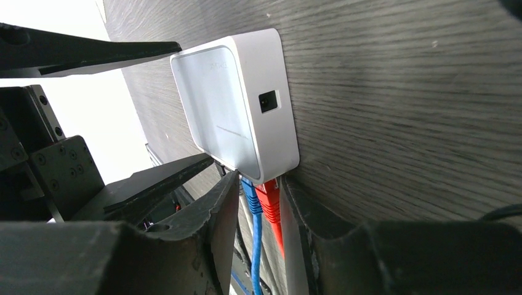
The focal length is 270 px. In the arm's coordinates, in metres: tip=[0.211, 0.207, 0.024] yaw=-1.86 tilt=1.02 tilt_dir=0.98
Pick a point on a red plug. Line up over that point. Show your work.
Red plug: pixel (267, 190)
Where the gripper would land: (278, 169)
Offset right in the image ~ 0.007 m, after correcting for the viewing angle (in raw pixels, the point is left of the landing spot)
Offset up in the image ~ -0.004 m
Image right, in the arm's axes = (cos(yaw), sin(yaw)) = (cos(-1.86), sin(-1.86)) = (-0.285, -0.958)
Image up, in the arm's axes = (-sin(yaw), cos(yaw)) = (0.958, -0.285)
Move = offset right * image right + offset up * image up = 0.007 * (-0.285, -0.958) + (-0.004) * (0.958, -0.285) = (-0.006, -0.006) m
New position = tip + move = (0.211, 0.207) + (-0.006, -0.006) = (0.205, 0.201) m
Distance to move = sqrt((-0.006)**2 + (-0.006)**2) = 0.008 m
Lined up already (within 0.02 m)? 0.008 < 0.02, so yes
